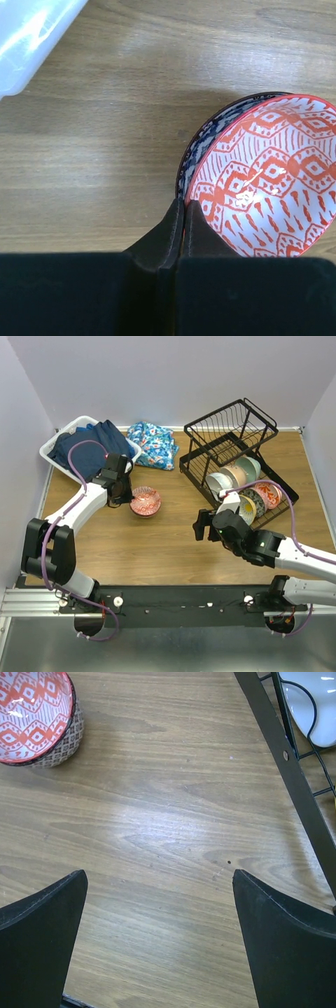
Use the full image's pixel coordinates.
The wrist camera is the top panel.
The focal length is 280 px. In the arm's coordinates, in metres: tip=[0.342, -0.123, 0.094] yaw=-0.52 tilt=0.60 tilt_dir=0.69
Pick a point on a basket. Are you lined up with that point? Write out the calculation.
Basket: pixel (15, 42)
Where the gripper would land if lowered straight down: (169, 165)
Error right in the image: about -0.060 m
Error up in the image: about 0.077 m
Image right, in the arm's axes = (cos(yaw), sin(yaw)) = (cos(-0.52), sin(-0.52)) = (0.868, -0.497)
Image up, in the arm's axes = (-sin(yaw), cos(yaw)) = (0.497, 0.868)
Move = error right * image right + error up * image up = -0.060 * (0.868, -0.497) + 0.077 * (0.497, 0.868) = (-0.014, 0.097) m
Target = tip + move = (0.342, -0.123) + (-0.014, 0.097) = (0.328, -0.026) m
Distance to move = sqrt((-0.014)^2 + 0.097^2) = 0.098 m
Lined up (within 0.02 m)? 0.098 >= 0.02, so no
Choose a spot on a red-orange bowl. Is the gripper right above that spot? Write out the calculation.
Red-orange bowl: pixel (274, 182)
Where the gripper would land if lowered straight down: (169, 165)
Error right in the image: about 0.072 m
Error up in the image: about -0.007 m
Image right, in the arm's axes = (cos(yaw), sin(yaw)) = (cos(-0.52), sin(-0.52)) = (0.868, -0.497)
Image up, in the arm's axes = (-sin(yaw), cos(yaw)) = (0.497, 0.868)
Move = error right * image right + error up * image up = 0.072 * (0.868, -0.497) + (-0.007) * (0.497, 0.868) = (0.059, -0.042) m
Target = tip + move = (0.342, -0.123) + (0.059, -0.042) = (0.401, -0.165) m
Distance to move = sqrt(0.059^2 + (-0.042)^2) = 0.072 m
Lined up (within 0.02 m)? 0.072 >= 0.02, so no
